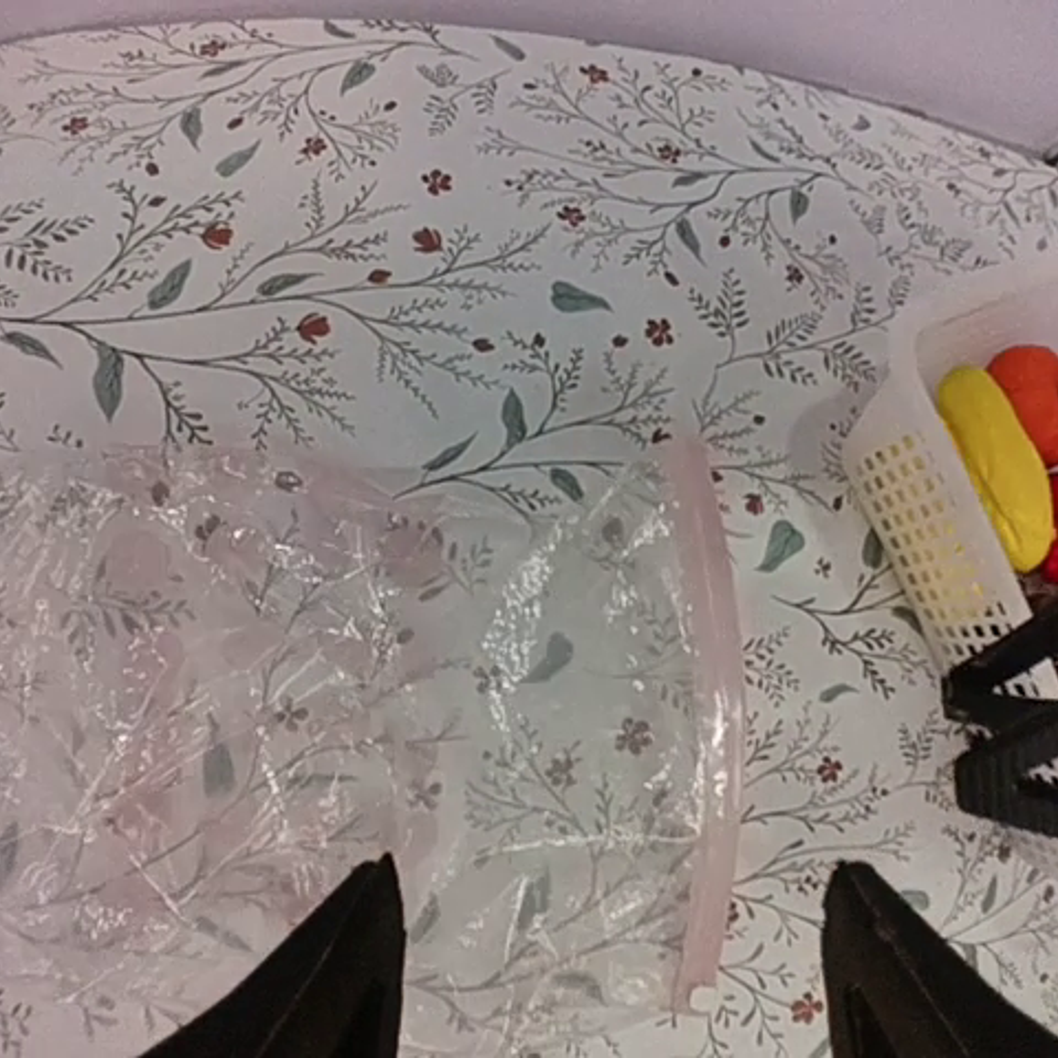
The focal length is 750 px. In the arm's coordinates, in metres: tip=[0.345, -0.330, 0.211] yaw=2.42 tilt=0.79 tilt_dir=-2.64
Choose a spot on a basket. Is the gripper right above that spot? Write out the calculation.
Basket: pixel (913, 490)
Spot straight below the gripper: (445, 787)
Gap right in the image ~ 0.198 m
Gap up in the image ~ 0.129 m
Image right, in the arm's axes = (cos(yaw), sin(yaw)) = (cos(2.42), sin(2.42)) = (-0.751, 0.661)
Image up, in the arm's axes = (-sin(yaw), cos(yaw)) = (-0.661, -0.751)
Move = gap right * image right + gap up * image up = 0.198 * (-0.751, 0.661) + 0.129 * (-0.661, -0.751) = (-0.234, 0.034) m
New position = tip + move = (0.345, -0.330) + (-0.234, 0.034) = (0.111, -0.296) m
Distance to move = sqrt((-0.234)**2 + 0.034**2) = 0.236 m
Lined up (within 0.02 m)? 0.236 >= 0.02, so no
